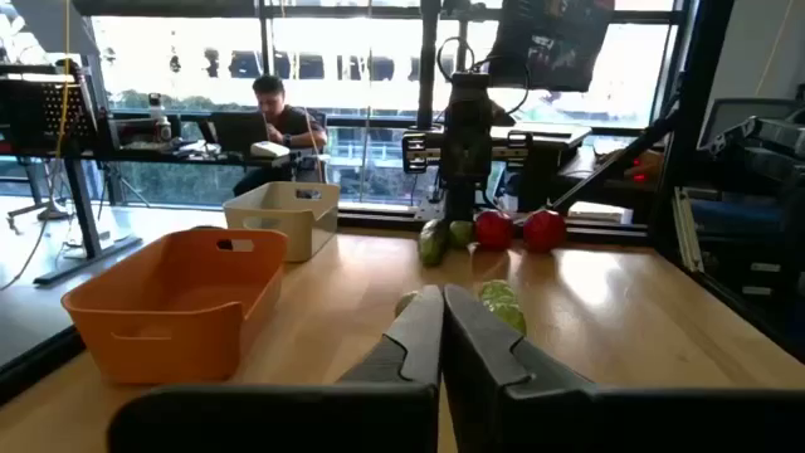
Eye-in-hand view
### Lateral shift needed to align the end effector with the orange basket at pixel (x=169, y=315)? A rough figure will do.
Probably 19 cm left.

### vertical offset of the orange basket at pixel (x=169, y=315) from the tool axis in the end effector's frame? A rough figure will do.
The gripper should go 11 cm down.

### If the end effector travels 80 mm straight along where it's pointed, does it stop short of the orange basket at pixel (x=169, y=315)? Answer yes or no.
Yes.

